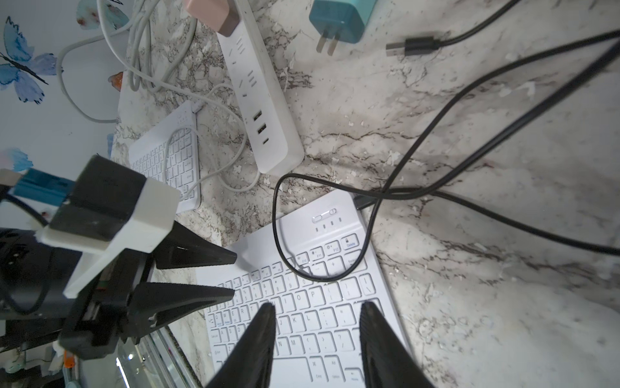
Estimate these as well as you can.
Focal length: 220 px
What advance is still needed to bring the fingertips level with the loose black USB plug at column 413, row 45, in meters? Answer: approx. 0.112 m
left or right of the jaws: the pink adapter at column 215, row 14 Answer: left
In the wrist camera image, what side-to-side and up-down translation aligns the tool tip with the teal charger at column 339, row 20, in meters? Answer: right: 0.019 m and up: 0.123 m
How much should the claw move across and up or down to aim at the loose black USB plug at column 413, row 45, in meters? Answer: right: 0.068 m and up: 0.105 m
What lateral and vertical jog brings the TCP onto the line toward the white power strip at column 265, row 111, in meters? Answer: left: 0.045 m and up: 0.061 m
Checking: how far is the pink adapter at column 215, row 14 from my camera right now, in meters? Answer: approx. 0.210 m
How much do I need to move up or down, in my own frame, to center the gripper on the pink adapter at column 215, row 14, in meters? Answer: up: 0.138 m
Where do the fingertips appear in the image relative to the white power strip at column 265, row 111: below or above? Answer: below
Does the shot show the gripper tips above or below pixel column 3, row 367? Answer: above
